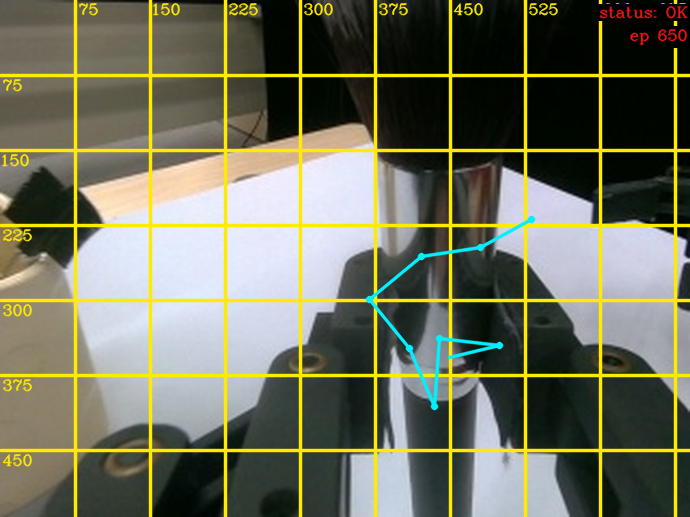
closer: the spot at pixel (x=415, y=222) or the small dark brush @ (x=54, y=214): the spot at pixel (x=415, y=222)
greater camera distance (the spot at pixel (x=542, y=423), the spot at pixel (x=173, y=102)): the spot at pixel (x=173, y=102)
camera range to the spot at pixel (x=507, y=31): 0.06 metres
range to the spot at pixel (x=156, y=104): 1.56 metres
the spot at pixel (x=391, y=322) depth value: 0.09 metres
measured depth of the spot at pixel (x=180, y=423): 0.24 metres
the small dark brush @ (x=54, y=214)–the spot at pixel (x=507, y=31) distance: 0.15 metres
